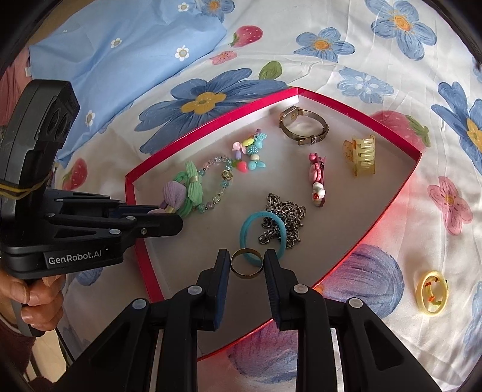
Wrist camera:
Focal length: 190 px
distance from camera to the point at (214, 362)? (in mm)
Approximately 89 millimeters.
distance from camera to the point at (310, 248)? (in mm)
Approximately 130 millimeters.
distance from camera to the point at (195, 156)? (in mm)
Approximately 221 millimeters.
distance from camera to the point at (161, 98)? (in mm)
Approximately 340 millimeters.
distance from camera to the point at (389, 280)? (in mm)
Approximately 98 millimeters.
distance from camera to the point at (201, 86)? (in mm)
Approximately 330 millimeters.
